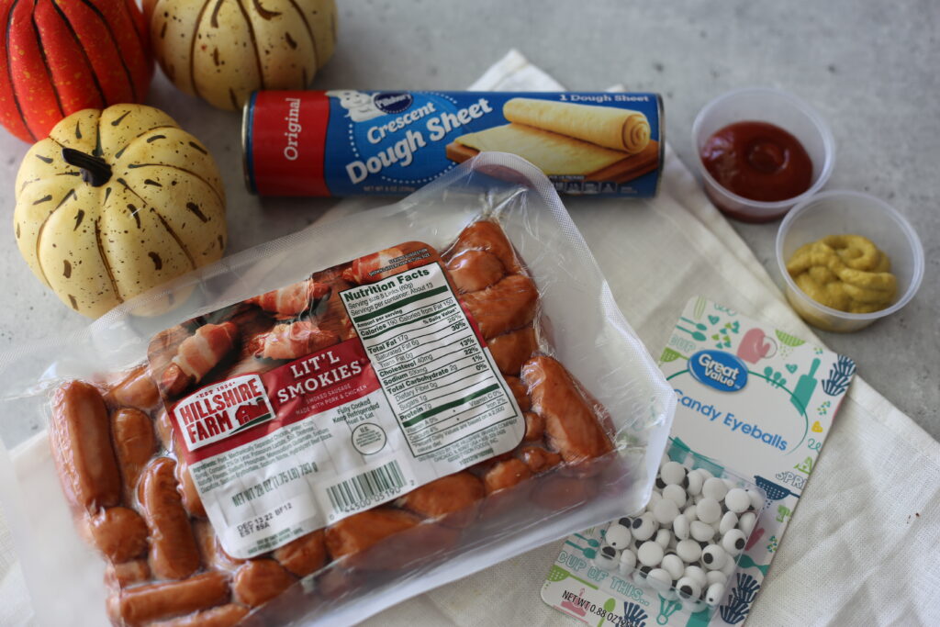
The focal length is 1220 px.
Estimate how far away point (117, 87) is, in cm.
55.0
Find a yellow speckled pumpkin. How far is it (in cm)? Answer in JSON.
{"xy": [117, 206], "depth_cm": 50.0}
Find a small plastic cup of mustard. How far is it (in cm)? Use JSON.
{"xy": [854, 223], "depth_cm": 59.7}
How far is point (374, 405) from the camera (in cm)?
47.3
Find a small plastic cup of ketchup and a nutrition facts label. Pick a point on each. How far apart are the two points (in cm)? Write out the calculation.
Small plastic cup of ketchup: at (761, 153), depth ~ 59.5 cm
Nutrition facts label: at (431, 364), depth ~ 48.0 cm
Gap across the image ~ 18.5 cm
Depth gap = 59.5 - 48.0 = 11.5 cm
Total distance = sqrt(gap across the image**2 + depth gap**2) = sqrt(18.5**2 + 11.5**2) = 21.8 cm
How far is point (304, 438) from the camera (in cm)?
46.6
